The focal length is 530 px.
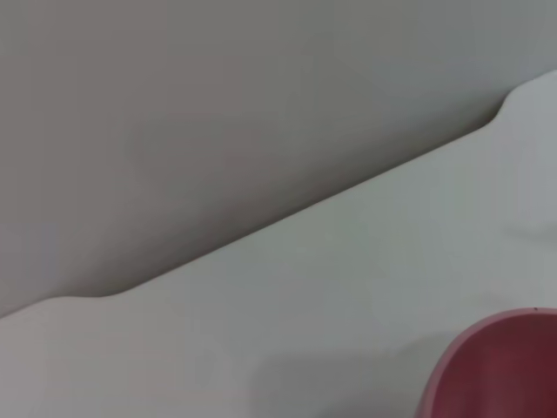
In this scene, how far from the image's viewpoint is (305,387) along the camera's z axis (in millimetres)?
316

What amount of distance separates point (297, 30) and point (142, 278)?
0.218m

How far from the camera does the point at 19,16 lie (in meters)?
0.244

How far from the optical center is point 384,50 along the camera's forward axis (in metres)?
0.360

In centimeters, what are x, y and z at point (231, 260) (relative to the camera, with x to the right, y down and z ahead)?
(-2.9, 3.6, 38.3)

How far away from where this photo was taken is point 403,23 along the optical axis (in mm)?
351

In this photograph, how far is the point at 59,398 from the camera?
0.333 m

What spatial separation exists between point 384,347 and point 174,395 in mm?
131

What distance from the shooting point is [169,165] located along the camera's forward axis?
0.345 m

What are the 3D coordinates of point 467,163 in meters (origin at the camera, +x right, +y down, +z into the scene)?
(0.150, -0.037, 0.411)

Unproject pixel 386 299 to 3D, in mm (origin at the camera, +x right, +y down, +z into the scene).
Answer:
(74, 57, 346)

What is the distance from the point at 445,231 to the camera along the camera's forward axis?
0.374 m

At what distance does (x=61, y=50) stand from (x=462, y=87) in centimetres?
30.2

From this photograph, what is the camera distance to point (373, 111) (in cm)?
39.8

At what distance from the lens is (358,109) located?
1.276 feet

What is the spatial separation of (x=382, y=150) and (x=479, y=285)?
14.1 centimetres

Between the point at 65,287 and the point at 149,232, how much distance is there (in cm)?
7.1

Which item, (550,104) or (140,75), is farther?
(550,104)

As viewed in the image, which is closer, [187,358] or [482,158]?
[187,358]

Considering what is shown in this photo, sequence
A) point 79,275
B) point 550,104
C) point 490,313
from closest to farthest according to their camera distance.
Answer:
point 490,313 → point 79,275 → point 550,104

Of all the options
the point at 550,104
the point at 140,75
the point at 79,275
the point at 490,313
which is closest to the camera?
the point at 140,75

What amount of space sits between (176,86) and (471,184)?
22.9 cm
